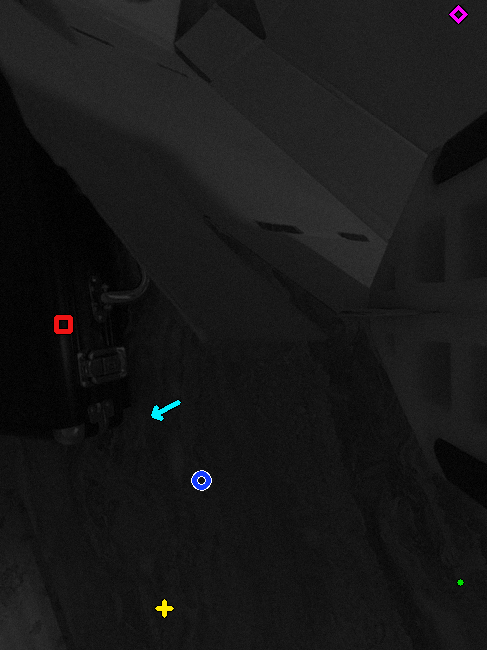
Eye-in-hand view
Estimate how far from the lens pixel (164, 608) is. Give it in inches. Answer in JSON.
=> {"answer_in": 13}
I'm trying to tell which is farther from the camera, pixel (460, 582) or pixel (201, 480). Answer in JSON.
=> {"answer": "pixel (201, 480)"}
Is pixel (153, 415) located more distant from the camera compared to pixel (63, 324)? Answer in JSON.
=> {"answer": true}
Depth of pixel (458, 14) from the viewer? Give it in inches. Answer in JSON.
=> {"answer_in": 7}
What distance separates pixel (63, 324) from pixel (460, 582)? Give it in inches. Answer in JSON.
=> {"answer_in": 11}
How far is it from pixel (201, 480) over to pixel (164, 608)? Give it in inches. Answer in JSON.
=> {"answer_in": 5}
